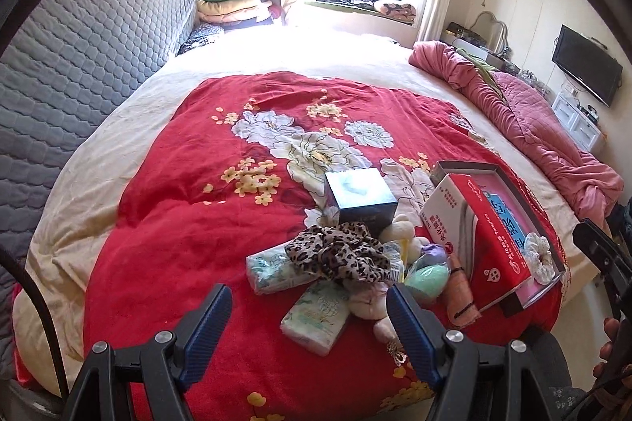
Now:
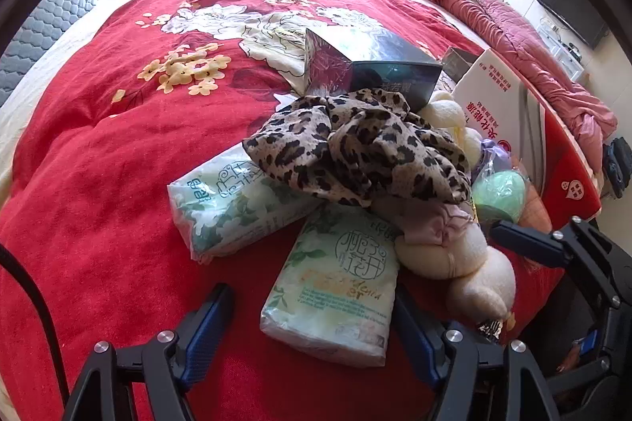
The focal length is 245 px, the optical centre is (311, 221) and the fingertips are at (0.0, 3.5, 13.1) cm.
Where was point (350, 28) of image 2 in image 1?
[349, 175]
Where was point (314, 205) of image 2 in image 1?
[312, 279]
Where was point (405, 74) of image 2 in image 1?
[372, 211]
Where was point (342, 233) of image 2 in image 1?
[322, 294]
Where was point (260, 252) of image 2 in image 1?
[284, 295]
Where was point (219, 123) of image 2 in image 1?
[272, 227]
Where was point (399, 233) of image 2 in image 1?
[349, 296]
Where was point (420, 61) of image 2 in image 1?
[382, 202]
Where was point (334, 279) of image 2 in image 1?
[313, 313]
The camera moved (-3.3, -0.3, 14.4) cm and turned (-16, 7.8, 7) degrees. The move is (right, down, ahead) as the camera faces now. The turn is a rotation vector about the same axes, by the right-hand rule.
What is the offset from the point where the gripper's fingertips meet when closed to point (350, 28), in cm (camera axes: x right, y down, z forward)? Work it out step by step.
In image 1: (349, 175)
Lens distortion: too large to triangulate
Estimated depth ≈ 13.8 cm
Right of the camera ≈ 2.9 cm
Down from the camera ≈ -14.2 cm
From the fingertips = (right, down, depth) − fingertips = (2.9, -14.2, 13.8) − (0.0, 3.5, 13.1) = (2.9, -17.7, 0.7) cm
If I closed now, would that point be between the fingertips? no
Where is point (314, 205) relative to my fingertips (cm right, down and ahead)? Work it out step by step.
In image 1: (312, 279)
Lens distortion: small
With the camera's turn undone = (312, 279) rotated by (16, -7.8, -7) degrees = (282, 211)
Parallax in x = 282 − 314 = -32 px
Pixels from centre = 282 − 311 = -29 px
Depth = (focal length × move right − pixels from centre × move ahead) / parallax = (245 × (-3.3) − (-29) × 14.4) / (-32) = (-808.5 − (-417.6)) / (-32) = -390.9 / (-32) = 12.2 cm
Right of the camera = (x − centre x) × depth / focal length = (314 − 311) × 12.2 / 245 = 0.1 cm
Down from the camera = (y − centre y) × depth / focal length = (205 − 221) × 12.2 / 245 = -0.8 cm
From the fingertips = (right, down, depth) − fingertips = (0.1, -0.8, 12.2) − (0.0, 3.5, 13.1) = (0.1, -4.3, -0.9) cm
If I closed now, would that point be between the fingertips? no
